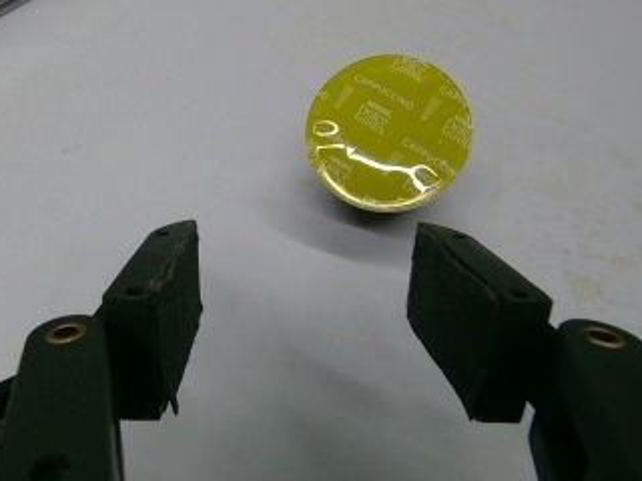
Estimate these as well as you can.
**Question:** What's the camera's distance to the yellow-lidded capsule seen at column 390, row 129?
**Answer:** roughly 14.1 cm

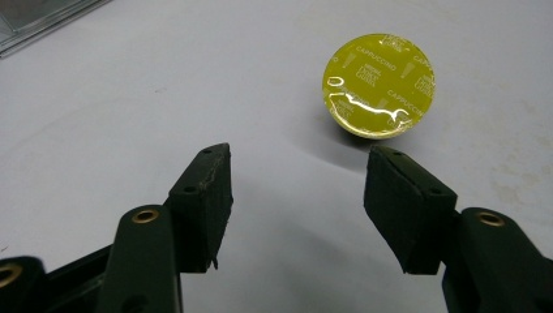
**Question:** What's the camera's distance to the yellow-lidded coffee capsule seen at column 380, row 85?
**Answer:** roughly 13.7 cm

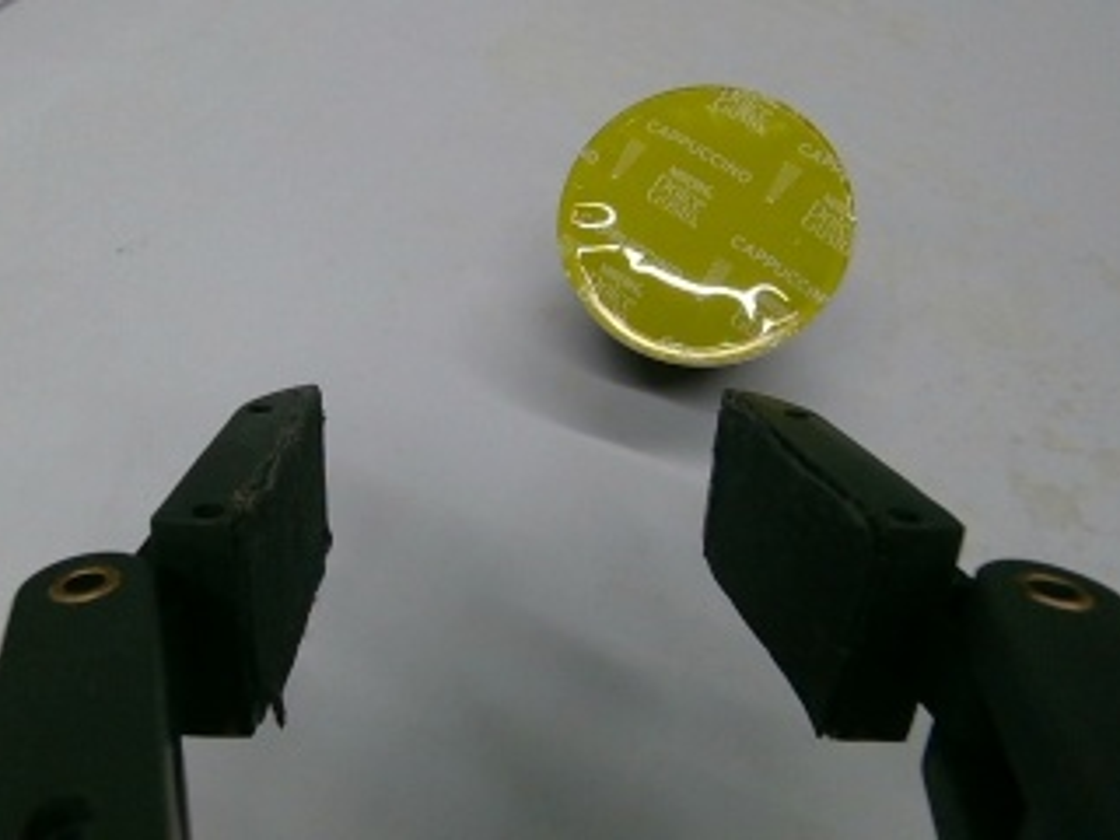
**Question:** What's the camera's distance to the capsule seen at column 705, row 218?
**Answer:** roughly 13.8 cm

